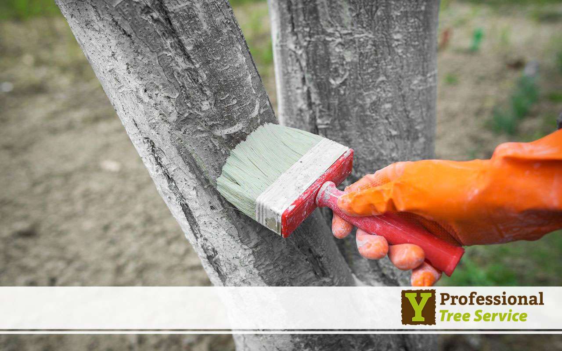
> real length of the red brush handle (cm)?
12.9
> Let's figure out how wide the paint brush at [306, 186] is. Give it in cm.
8.8
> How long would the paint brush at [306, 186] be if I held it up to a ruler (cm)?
20.9
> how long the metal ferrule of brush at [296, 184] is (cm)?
9.1
